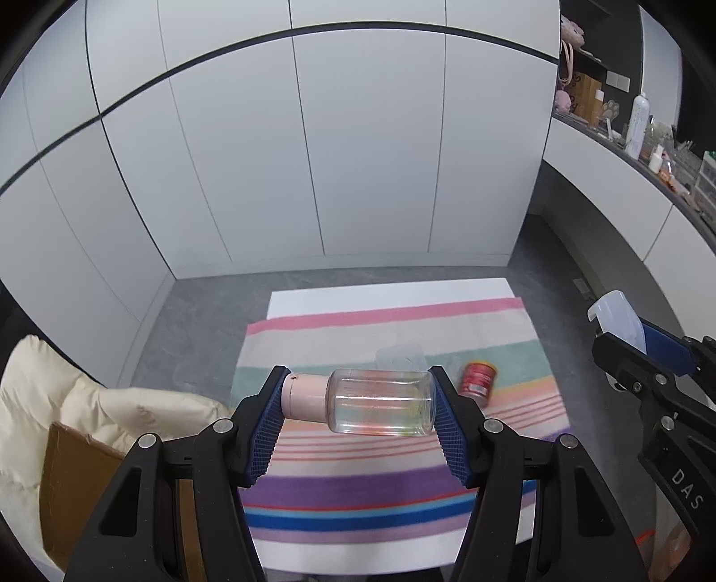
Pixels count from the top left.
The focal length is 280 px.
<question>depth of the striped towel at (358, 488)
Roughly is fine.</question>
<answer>The striped towel at (358, 488) lies at roughly 33 cm from the camera.</answer>
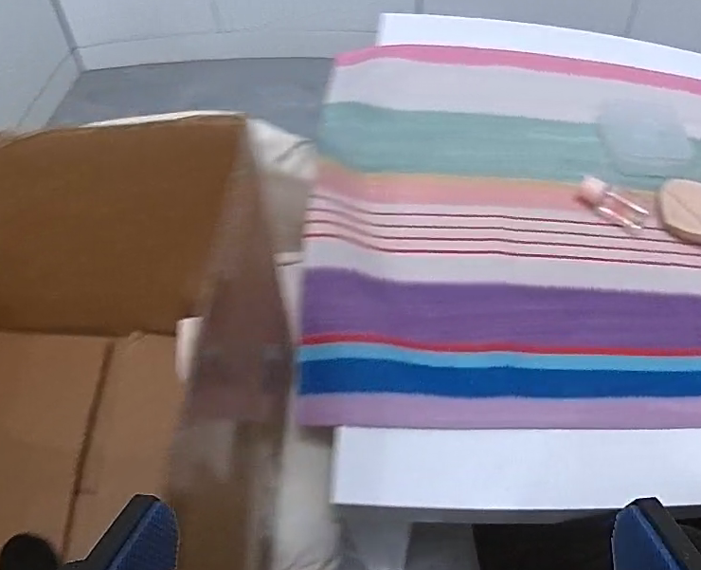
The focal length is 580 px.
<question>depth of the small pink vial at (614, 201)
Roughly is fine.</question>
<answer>The small pink vial at (614, 201) lies at roughly 45 cm from the camera.</answer>
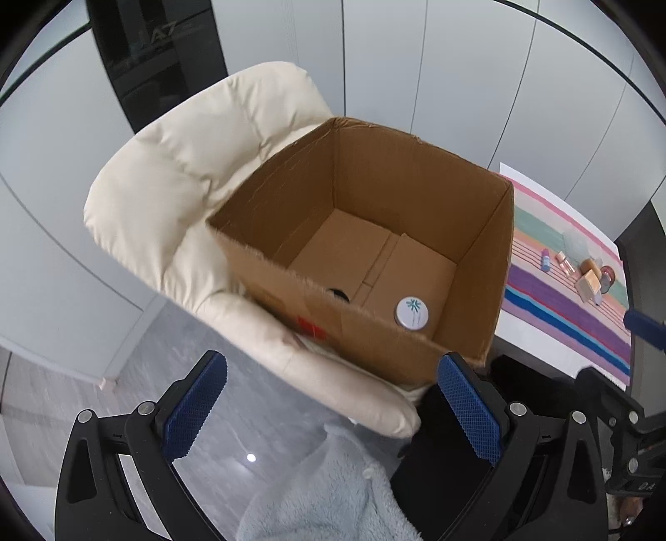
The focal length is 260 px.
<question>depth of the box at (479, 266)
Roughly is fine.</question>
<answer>The box at (479, 266) lies at roughly 31 cm from the camera.</answer>
